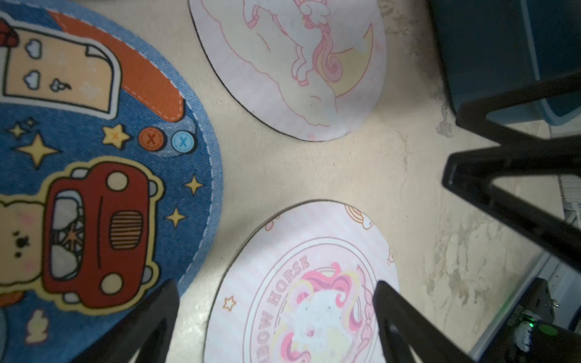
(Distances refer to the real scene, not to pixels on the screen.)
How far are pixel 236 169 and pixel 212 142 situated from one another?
0.023m

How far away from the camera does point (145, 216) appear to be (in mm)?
116

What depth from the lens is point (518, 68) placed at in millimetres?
177

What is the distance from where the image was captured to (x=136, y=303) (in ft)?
0.369

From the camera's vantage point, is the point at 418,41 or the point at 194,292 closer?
the point at 194,292

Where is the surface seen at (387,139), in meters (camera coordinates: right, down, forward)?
(0.104, -0.034, 0.198)

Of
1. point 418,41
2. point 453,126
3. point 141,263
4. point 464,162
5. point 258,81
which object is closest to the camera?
point 464,162

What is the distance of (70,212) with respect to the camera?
0.338 feet

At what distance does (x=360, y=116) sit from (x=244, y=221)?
0.440 feet

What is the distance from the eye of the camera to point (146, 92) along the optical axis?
11.8cm

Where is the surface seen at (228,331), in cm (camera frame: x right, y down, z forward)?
(-3.4, 9.5, 13.2)

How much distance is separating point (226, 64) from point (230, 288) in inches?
5.52

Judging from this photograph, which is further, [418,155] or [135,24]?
[418,155]

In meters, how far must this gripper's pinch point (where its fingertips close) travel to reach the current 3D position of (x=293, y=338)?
0.083

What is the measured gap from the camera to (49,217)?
100 mm

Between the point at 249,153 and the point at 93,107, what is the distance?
87mm

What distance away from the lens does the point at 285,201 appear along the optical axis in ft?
0.501

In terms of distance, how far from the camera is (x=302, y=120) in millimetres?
159

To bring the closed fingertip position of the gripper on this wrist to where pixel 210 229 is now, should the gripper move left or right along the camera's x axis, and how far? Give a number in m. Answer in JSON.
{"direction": "left", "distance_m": 0.045}

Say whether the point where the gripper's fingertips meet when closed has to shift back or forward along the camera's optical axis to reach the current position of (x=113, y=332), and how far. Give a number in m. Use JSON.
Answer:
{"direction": "back", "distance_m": 0.030}

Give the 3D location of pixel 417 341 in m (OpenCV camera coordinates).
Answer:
(0.045, 0.051, 0.067)

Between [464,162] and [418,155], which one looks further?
[418,155]

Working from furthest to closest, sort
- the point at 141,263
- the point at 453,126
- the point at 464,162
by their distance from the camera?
the point at 453,126, the point at 141,263, the point at 464,162

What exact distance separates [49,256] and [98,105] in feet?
0.245

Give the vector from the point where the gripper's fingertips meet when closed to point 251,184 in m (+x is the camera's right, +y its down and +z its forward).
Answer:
(-0.021, -0.045, 0.047)

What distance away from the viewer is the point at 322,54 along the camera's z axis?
0.559ft

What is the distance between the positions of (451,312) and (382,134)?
20.7 cm
